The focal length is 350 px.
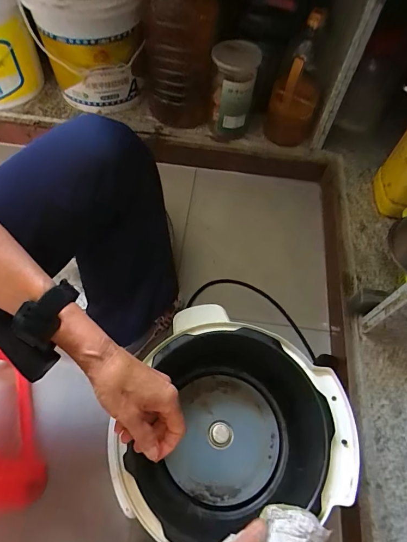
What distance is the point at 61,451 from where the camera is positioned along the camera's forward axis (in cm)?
57.8

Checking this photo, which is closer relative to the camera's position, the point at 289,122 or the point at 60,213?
the point at 60,213

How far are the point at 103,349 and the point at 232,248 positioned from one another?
1.825ft

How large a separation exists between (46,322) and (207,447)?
0.34m

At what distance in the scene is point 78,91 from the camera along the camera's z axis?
0.83m

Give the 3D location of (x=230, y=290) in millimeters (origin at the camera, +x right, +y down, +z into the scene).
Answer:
(59, 42, 743)

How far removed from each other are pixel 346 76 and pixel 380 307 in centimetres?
45.5

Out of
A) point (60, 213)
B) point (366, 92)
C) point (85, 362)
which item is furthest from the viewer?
point (366, 92)

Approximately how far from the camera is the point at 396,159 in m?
0.68

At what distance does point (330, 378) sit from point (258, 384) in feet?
0.47

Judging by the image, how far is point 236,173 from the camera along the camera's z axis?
915 mm

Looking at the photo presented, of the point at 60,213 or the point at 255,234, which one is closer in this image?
the point at 60,213

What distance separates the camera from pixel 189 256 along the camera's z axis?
0.85 m

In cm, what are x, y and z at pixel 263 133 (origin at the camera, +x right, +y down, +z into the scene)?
(14.4, -32.8, 82.2)

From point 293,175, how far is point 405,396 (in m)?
0.57

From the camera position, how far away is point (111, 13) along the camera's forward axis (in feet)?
2.04

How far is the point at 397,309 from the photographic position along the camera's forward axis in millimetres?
520

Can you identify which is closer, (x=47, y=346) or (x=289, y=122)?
(x=47, y=346)

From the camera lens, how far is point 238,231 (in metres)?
0.82

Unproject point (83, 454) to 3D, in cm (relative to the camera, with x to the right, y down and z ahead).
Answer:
(-20.1, 30.8, 58.0)

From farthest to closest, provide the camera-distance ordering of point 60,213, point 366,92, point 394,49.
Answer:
1. point 366,92
2. point 394,49
3. point 60,213

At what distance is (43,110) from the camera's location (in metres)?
0.87

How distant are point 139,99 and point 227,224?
14.94 inches
